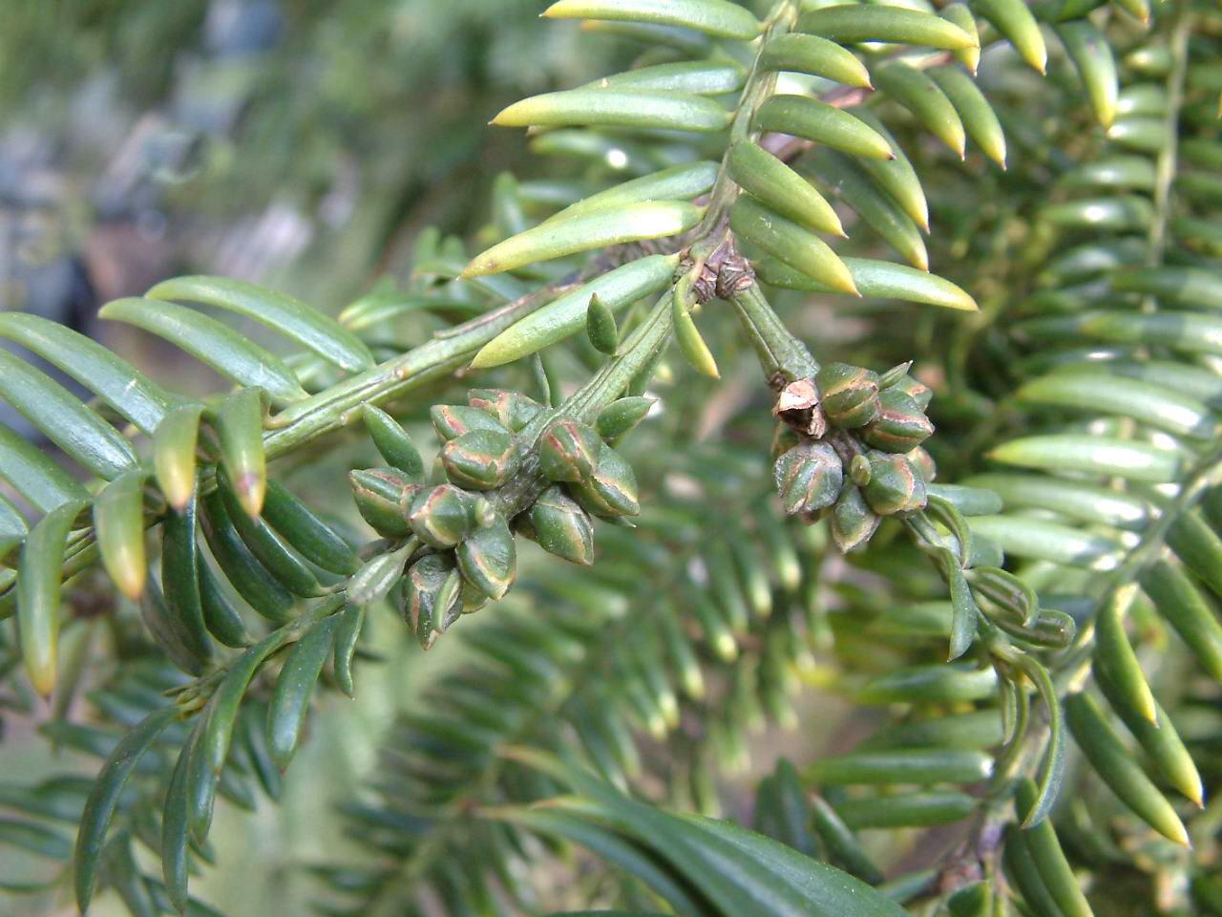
Q1. How far is the immature cone seen at (431, 597) from where the picture was taken? A rough figure will do. Spell it out.
A1. eleven centimetres

Q2. Width of the cluster of buds seen at (481, 511) greater than 3 centimetres?
A2. no

